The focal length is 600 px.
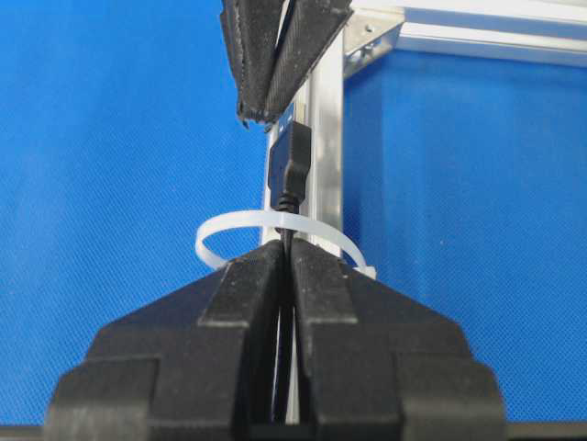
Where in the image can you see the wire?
(289, 174)

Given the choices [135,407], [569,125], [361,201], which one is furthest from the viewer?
[569,125]

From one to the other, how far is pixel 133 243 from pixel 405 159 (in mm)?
124

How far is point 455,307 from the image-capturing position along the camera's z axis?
237mm

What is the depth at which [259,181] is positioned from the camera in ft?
0.841

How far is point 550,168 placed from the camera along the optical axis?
271 mm

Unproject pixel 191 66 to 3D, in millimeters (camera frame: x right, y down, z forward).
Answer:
(-47, -77, 283)

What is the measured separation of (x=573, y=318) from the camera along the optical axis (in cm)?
23.8

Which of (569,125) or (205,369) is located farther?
(569,125)

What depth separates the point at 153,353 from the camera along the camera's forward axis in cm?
8.7

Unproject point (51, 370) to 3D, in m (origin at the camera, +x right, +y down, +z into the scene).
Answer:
(-0.085, 0.051, 0.213)

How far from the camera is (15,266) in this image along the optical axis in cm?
22.9

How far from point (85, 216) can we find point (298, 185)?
0.124 metres

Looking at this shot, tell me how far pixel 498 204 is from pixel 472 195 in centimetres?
1.2

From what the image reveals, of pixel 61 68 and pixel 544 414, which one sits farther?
pixel 61 68

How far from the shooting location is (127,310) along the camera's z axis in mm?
225

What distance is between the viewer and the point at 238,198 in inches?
9.91

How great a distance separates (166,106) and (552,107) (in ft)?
0.603
